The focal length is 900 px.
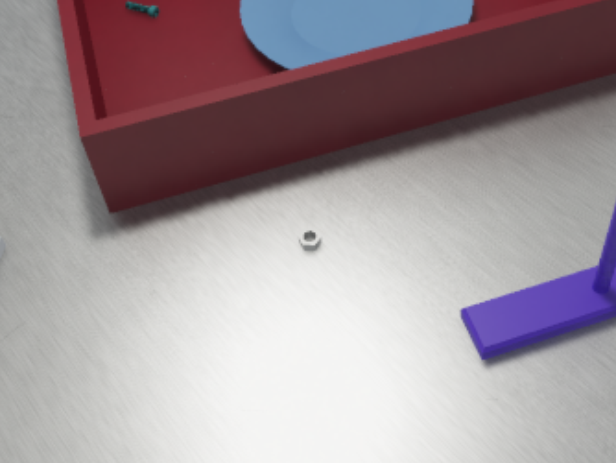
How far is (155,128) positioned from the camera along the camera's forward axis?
1.798 feet

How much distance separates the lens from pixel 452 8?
2.196 ft

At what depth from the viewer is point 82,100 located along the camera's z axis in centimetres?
55.5

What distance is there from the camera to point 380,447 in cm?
48.9
